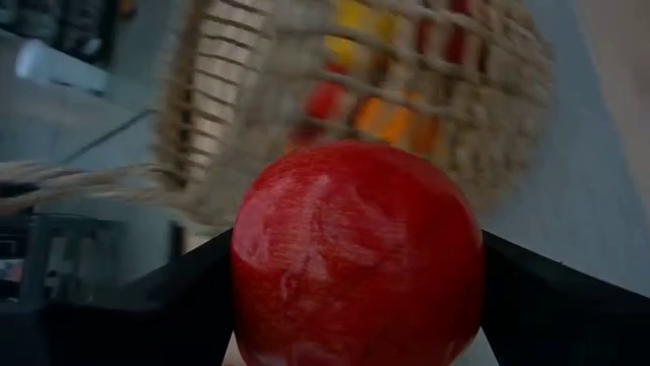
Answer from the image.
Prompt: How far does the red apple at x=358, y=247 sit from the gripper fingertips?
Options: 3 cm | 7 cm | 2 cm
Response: 3 cm

